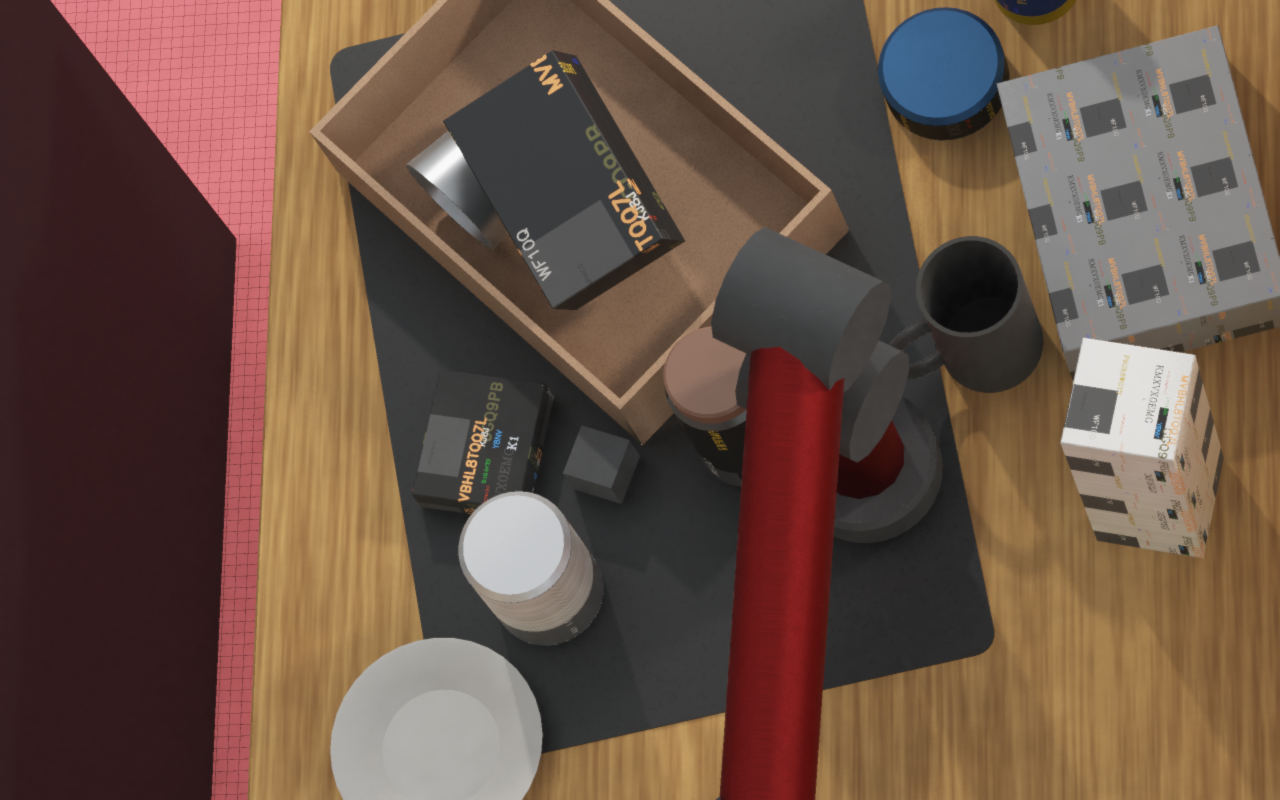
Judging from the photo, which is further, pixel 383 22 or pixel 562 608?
pixel 383 22

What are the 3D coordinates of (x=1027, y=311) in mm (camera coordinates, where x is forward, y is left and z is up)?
(3156, -249, 57)

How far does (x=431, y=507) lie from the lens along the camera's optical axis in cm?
327.4

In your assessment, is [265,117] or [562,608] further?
[265,117]

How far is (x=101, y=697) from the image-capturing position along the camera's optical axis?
3624 mm

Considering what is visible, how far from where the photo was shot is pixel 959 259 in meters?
3.174

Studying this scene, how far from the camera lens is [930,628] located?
3183 millimetres

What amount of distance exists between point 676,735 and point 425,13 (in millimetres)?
520

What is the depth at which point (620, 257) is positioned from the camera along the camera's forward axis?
3191mm

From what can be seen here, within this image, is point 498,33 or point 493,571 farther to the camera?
point 498,33

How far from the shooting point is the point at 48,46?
3.574 m

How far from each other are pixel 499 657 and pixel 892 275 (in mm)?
365

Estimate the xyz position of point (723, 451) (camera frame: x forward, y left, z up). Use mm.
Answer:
(3163, -54, -33)

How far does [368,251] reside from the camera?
334.6 centimetres

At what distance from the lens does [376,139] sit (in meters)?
3.369

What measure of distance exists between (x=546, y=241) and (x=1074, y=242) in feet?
1.125

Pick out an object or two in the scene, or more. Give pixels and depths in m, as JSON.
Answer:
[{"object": "box", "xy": [1143, 447], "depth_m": 2.979}]

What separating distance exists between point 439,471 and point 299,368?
0.142 meters
